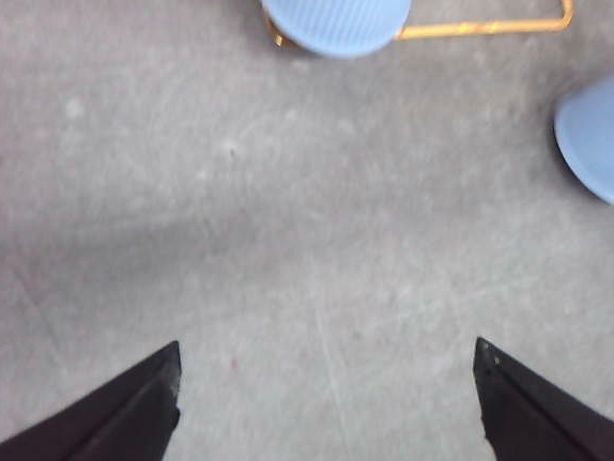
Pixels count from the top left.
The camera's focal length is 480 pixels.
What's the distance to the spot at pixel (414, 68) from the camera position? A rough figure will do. 0.31 m.
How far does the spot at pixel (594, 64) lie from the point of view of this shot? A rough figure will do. 0.36 m.
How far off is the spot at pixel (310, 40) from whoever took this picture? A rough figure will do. 0.25 m.
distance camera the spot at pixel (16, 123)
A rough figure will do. 0.25 m.
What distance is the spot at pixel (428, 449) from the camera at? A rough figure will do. 0.27 m.
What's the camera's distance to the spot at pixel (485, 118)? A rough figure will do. 0.32 m.
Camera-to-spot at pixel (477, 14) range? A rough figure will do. 0.34 m.
